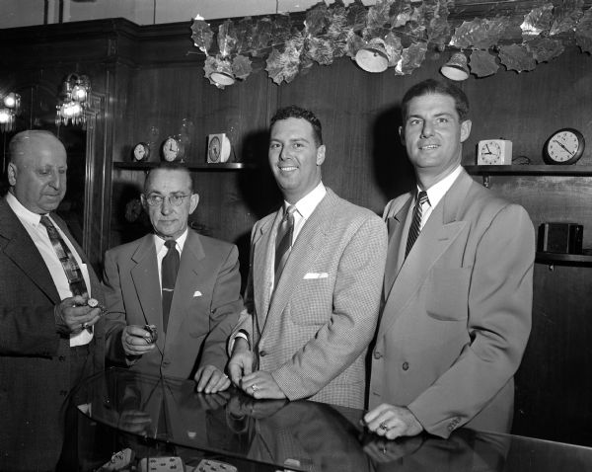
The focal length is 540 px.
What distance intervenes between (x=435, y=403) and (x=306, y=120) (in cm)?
133

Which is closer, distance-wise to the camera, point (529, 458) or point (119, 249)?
point (529, 458)

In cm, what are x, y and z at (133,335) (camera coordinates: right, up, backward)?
(-64, -39, -213)

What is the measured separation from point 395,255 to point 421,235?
6.8 inches

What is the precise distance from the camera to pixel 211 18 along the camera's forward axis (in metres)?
3.78

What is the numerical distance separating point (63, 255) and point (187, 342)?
70 cm

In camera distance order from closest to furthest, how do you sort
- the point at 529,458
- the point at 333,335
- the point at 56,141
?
the point at 529,458 → the point at 333,335 → the point at 56,141

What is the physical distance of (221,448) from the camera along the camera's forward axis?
3.64ft

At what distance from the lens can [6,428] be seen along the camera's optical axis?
2.07 metres

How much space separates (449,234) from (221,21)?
2495 mm

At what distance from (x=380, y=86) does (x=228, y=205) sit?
1370 millimetres

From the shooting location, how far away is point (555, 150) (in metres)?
3.04

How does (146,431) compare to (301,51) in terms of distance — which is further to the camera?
(301,51)

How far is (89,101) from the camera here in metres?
4.02

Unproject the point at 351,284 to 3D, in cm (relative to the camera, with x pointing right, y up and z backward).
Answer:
(20, -18, -194)

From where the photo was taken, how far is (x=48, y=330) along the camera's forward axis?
2188 mm

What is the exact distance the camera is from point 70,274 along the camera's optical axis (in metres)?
2.44

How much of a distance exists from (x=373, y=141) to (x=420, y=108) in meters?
1.33

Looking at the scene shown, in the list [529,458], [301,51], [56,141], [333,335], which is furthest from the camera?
[301,51]

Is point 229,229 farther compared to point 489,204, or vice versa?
point 229,229

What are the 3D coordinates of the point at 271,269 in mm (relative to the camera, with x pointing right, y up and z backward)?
(-100, -137, -2227)

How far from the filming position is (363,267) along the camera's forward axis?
1.96 m

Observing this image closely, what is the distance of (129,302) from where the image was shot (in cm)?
247
